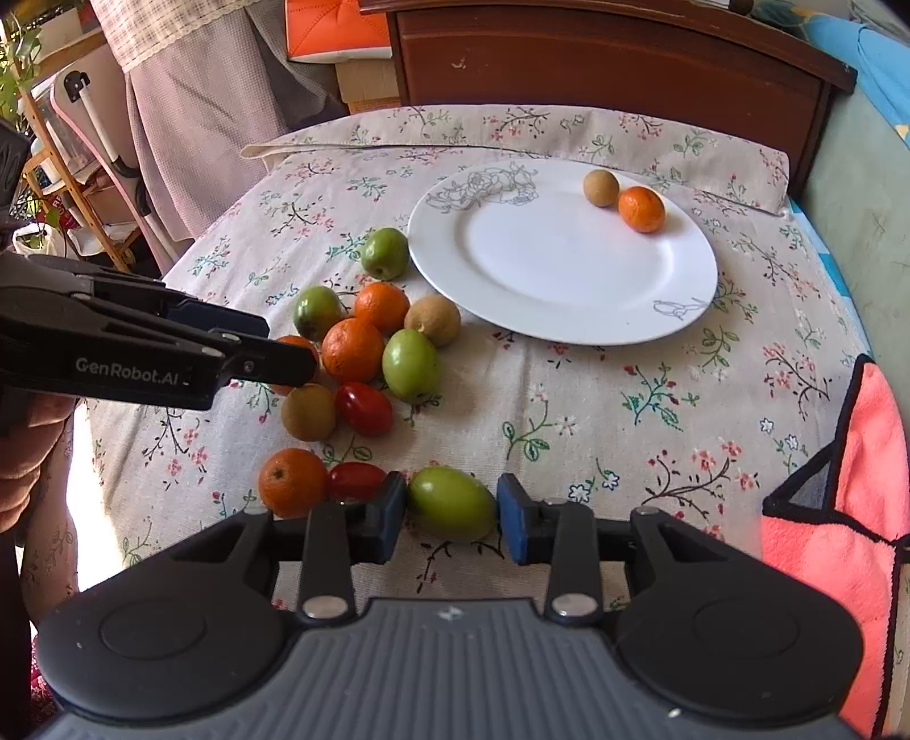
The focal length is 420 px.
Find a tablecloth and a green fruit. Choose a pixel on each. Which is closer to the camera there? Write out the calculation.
Tablecloth: at (626, 410), depth ≈ 19.0 cm
Green fruit: at (453, 504), depth ≈ 14.5 cm
Depths: 14.5 < 19.0
Answer: green fruit
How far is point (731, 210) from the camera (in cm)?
29.6
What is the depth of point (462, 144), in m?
0.363
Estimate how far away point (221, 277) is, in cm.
28.3
